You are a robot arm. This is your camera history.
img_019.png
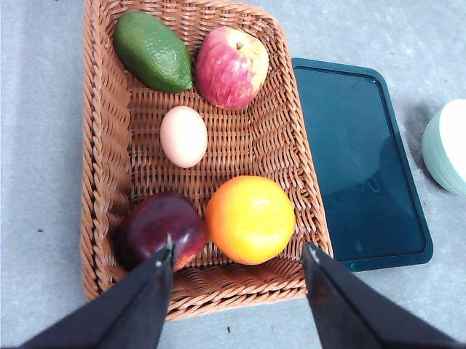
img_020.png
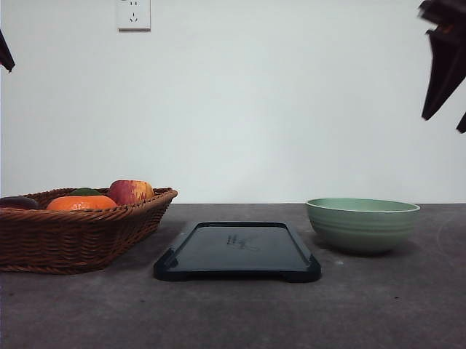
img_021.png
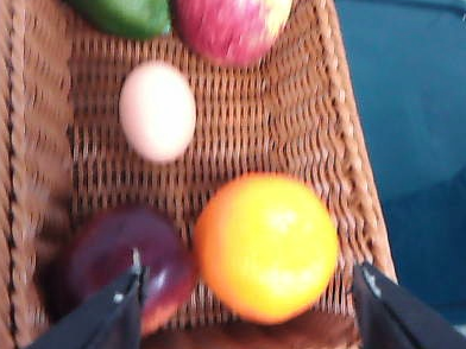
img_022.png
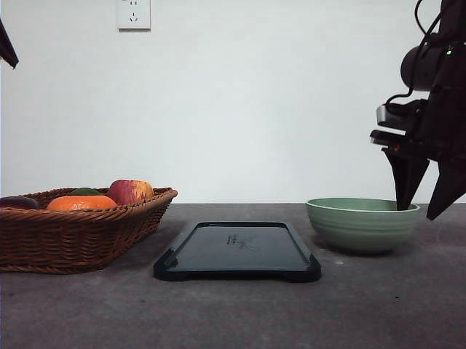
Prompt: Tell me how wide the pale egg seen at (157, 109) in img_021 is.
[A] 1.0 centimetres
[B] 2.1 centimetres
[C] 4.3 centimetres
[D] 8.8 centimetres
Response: [C] 4.3 centimetres

